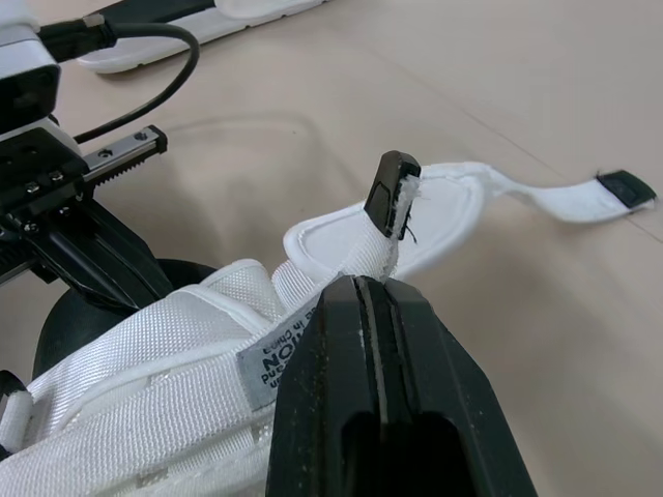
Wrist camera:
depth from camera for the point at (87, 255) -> Approximately 0.161 metres.
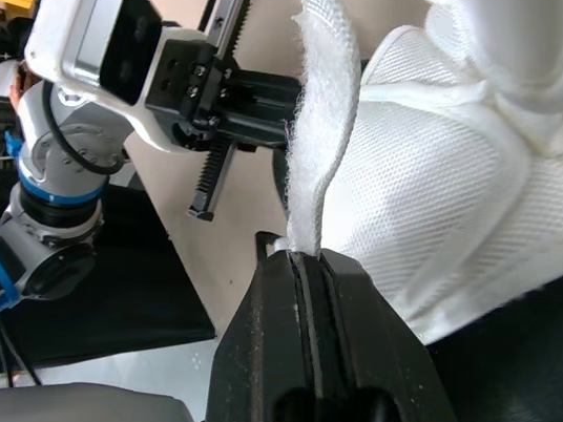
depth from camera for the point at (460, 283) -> Approximately 0.140 metres.
